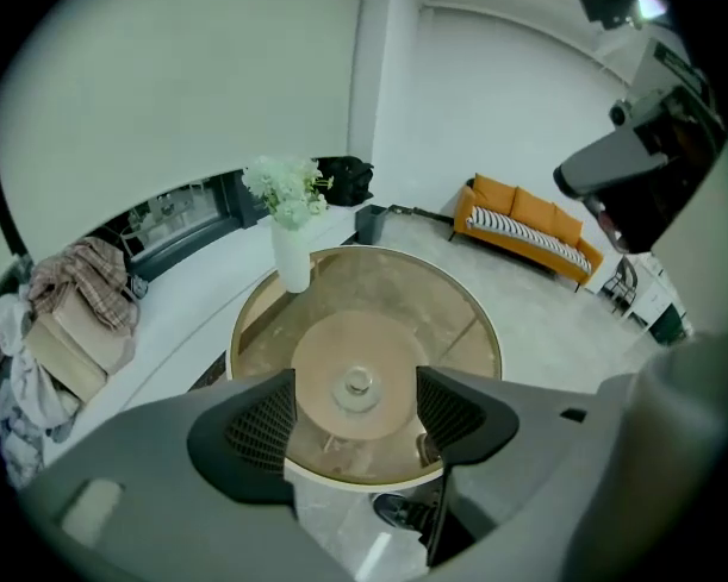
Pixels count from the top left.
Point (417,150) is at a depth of 173.4 cm.
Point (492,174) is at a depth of 161.0 cm.
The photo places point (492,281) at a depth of 133.9 cm.
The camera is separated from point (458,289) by 50.3 cm.
